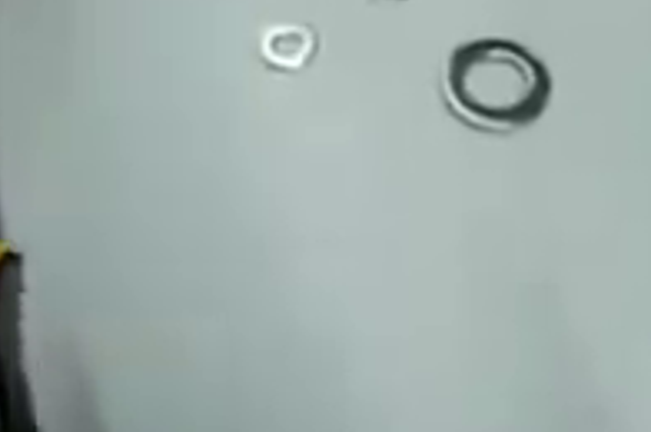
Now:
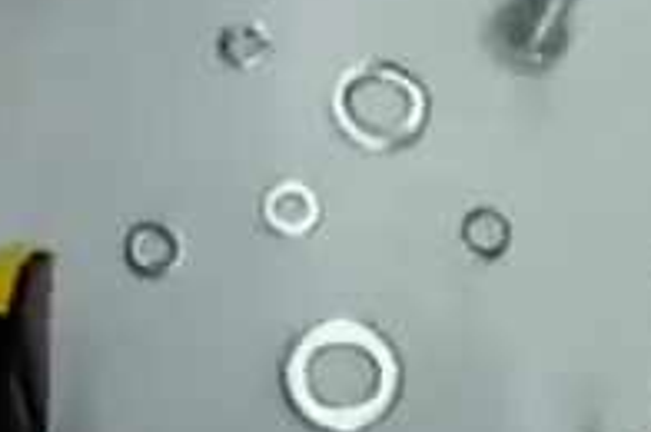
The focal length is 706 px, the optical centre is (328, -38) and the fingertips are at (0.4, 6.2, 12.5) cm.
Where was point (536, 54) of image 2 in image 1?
out of view
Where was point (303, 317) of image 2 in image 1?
[437, 48]
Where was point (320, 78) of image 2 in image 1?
out of view
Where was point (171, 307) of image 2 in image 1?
[321, 76]
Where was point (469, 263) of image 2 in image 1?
out of view
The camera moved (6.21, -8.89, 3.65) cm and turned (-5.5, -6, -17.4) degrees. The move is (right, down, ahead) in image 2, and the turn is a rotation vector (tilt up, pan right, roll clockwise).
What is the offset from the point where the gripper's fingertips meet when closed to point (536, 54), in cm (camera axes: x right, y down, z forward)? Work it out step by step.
Same point in image 1: out of view, so can't triangulate
Estimated depth ≈ 25.6 cm
Right of the camera ≈ 7.8 cm
Down from the camera ≈ 3.5 cm
Offset = (right, down, depth) - fingertips = (7.8, 3.5, 25.6) - (0.4, 6.2, 12.5) = (7.4, -2.7, 13.1) cm
Between the fingers? no
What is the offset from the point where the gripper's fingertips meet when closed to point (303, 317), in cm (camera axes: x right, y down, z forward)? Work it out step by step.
Same point in image 1: (437, 48)
Lens distortion: too large to triangulate
Estimated depth ≈ 19.9 cm
Right of the camera ≈ -0.8 cm
Down from the camera ≈ 11.0 cm
Offset = (right, down, depth) - fingertips = (-0.8, 11.0, 19.9) - (0.4, 6.2, 12.5) = (-1.2, 4.8, 7.4) cm
Between the fingers? no
